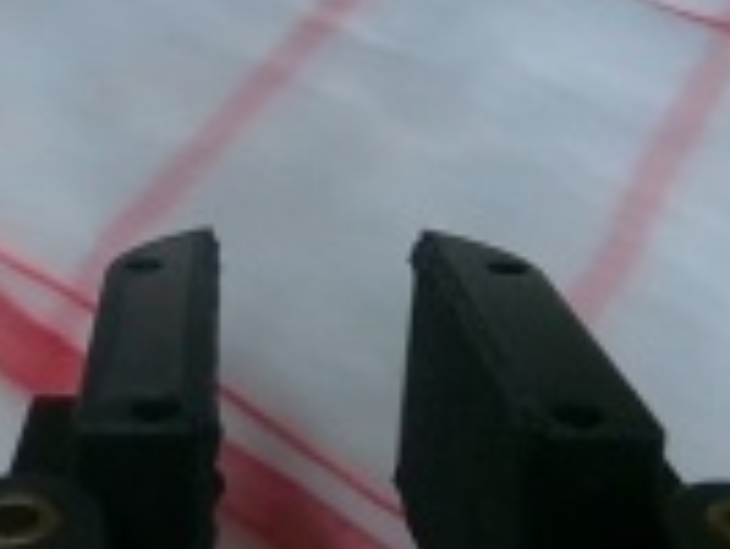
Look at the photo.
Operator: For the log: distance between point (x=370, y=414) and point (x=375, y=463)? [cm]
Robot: 0.6 cm
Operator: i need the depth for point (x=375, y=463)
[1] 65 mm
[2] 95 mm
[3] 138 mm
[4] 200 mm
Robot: [3]
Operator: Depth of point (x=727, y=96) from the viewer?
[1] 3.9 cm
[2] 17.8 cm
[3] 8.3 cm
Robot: [2]
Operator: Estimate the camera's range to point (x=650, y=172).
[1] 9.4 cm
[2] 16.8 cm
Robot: [2]
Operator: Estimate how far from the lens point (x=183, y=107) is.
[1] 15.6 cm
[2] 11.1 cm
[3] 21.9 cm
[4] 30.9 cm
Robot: [1]
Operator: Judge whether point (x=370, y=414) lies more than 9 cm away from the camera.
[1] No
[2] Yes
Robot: [2]
